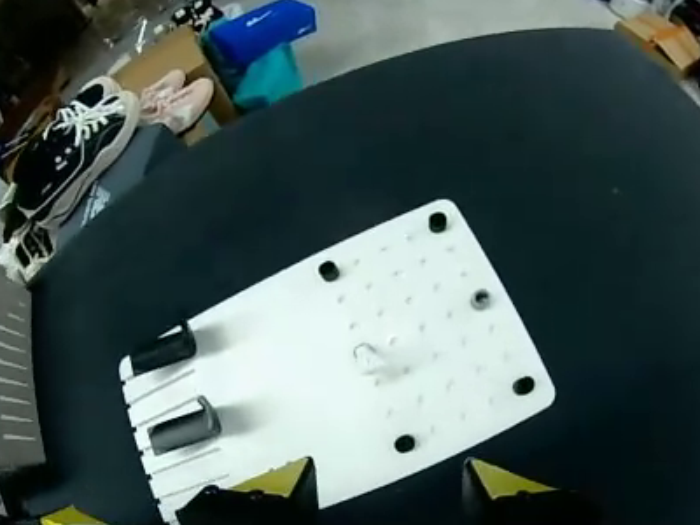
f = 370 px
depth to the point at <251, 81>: 1060 mm
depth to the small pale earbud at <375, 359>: 223 mm
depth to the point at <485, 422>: 196 mm
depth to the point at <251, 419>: 225 mm
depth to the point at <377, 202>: 276 mm
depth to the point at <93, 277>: 319 mm
